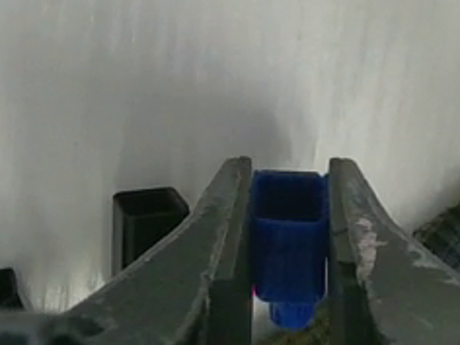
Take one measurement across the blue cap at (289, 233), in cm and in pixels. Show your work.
Real size ≈ 2.8 cm
Edge pixels: (289, 172), (289, 328)
Size in pixels = 328 - 172 = 156 px
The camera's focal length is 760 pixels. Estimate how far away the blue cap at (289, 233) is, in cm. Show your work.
Depth = focal length × real size / size in pixels = 760 × 2.8 / 156 = 13.6 cm
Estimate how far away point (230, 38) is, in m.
0.145
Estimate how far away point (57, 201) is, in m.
0.138
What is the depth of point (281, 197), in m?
0.141
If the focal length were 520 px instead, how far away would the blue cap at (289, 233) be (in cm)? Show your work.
Depth = focal length × real size / size in pixels = 520 × 2.8 / 156 = 9.3 cm
